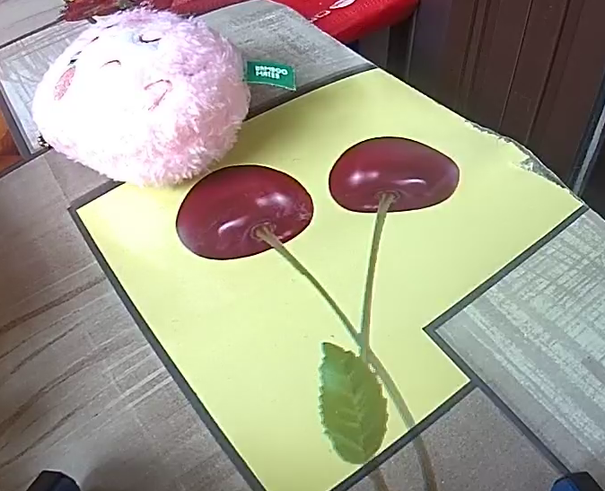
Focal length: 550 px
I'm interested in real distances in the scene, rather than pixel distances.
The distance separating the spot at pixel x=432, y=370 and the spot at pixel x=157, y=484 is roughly 68 millimetres.
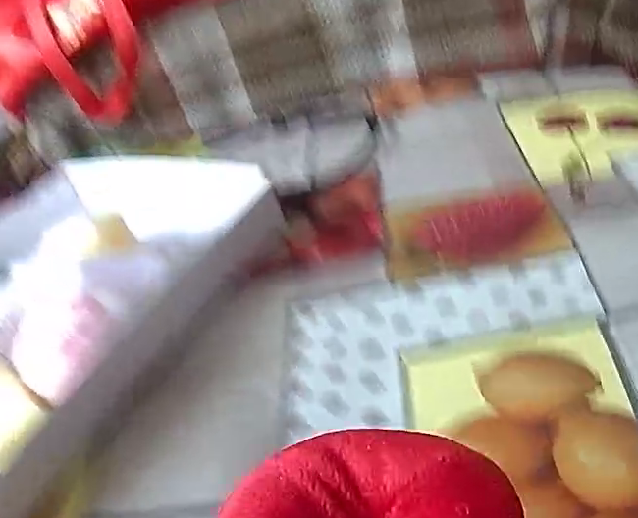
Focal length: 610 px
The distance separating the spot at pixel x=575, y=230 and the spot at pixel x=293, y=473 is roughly 273 millimetres.
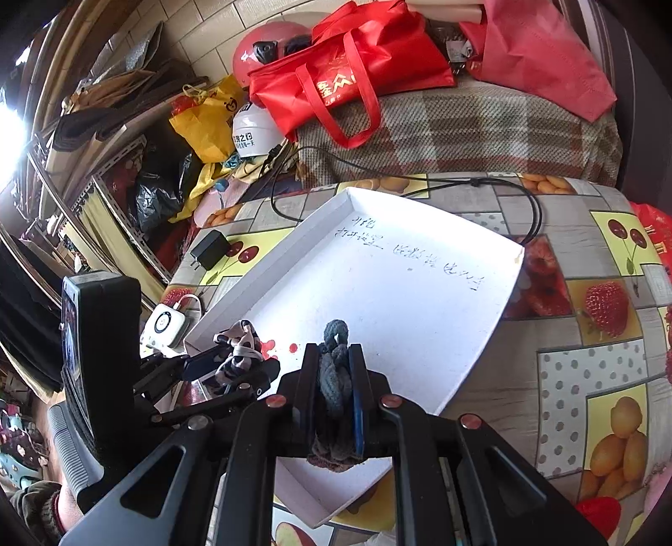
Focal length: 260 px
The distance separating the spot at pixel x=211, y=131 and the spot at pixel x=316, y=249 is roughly 572 millimetres.
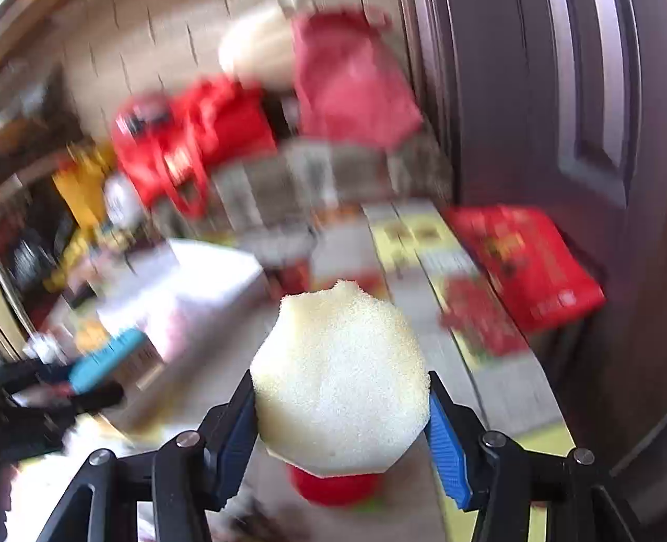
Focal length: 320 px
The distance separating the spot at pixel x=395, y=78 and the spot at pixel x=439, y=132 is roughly 194 millimetres.
